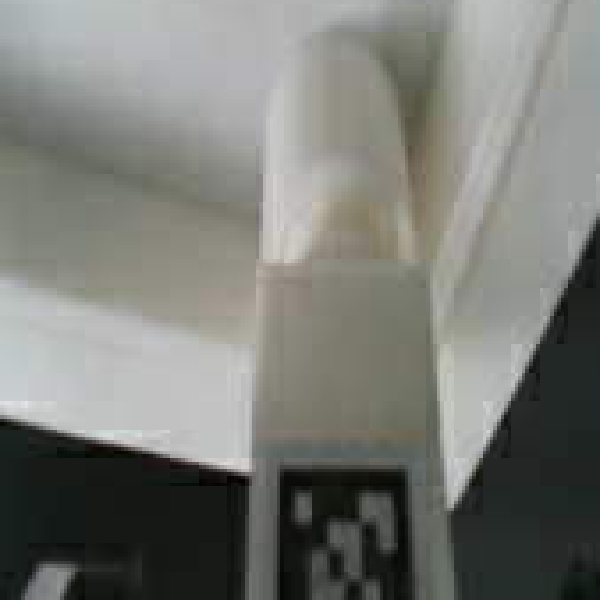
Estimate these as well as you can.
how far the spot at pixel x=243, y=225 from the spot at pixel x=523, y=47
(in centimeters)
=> 7 centimeters
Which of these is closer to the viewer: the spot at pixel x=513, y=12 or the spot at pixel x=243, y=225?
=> The spot at pixel x=513, y=12
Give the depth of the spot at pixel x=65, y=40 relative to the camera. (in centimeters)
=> 12 centimeters
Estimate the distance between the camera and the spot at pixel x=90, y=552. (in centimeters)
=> 21 centimeters
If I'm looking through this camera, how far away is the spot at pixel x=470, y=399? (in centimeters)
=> 13 centimeters
